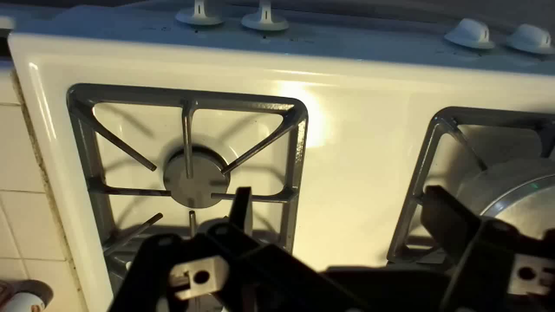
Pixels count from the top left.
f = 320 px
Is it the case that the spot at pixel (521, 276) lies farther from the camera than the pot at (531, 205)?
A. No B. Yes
A
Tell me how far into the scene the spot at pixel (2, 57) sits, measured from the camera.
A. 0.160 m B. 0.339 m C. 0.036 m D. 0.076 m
B
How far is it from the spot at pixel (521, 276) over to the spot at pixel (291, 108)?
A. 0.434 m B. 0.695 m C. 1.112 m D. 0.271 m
D
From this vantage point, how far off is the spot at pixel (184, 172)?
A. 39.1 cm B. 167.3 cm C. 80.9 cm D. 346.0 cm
A
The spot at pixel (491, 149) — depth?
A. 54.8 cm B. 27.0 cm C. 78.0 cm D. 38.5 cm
D
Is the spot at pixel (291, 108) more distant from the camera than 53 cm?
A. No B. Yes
A
